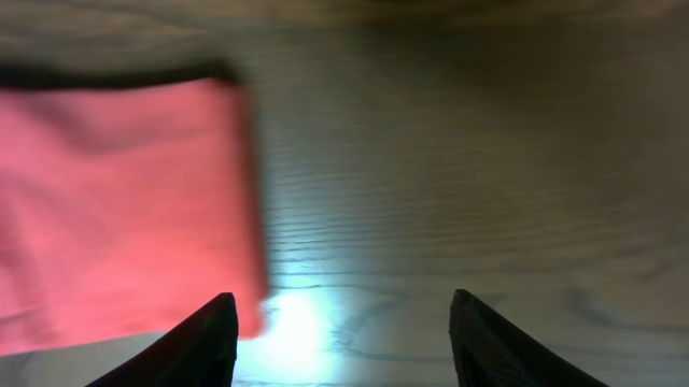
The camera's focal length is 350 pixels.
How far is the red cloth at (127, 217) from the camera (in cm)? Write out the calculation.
True size ~ 16.3 cm
Opposite edges: (121, 91), (134, 333)
Size in pixels = sqrt((134 - 121)**2 + (333 - 91)**2) = 242 px
Depth = focal length * true size / size in pixels = 350 * 16.3 / 242 = 23.6 cm
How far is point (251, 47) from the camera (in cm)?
20.8
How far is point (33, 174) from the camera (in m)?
0.217
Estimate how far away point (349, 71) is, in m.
0.214
